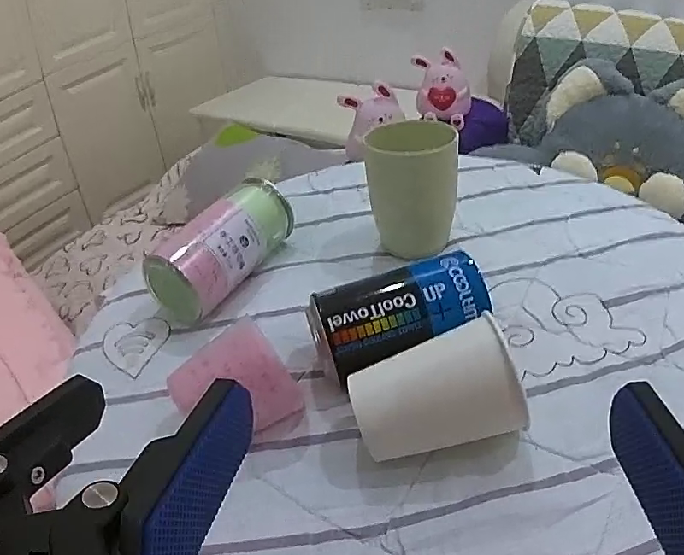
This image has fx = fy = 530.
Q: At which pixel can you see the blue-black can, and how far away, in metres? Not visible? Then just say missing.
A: column 402, row 316, 0.322 m
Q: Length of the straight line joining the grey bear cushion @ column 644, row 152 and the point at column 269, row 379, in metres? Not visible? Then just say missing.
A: 0.831 m
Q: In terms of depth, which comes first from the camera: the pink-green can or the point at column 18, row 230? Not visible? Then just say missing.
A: the pink-green can
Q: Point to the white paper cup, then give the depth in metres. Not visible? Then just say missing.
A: column 439, row 393, 0.267 m
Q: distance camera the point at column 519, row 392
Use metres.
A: 0.254 m
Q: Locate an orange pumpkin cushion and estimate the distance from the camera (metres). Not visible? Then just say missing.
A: missing
